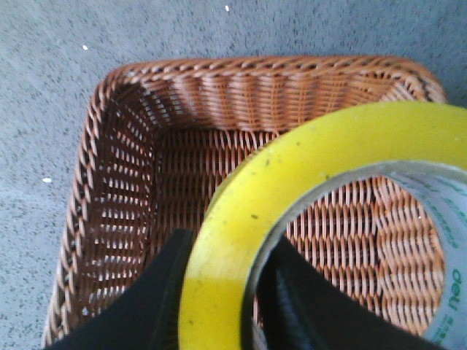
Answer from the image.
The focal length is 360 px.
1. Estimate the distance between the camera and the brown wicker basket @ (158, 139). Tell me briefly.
I'd say 30.6 centimetres.
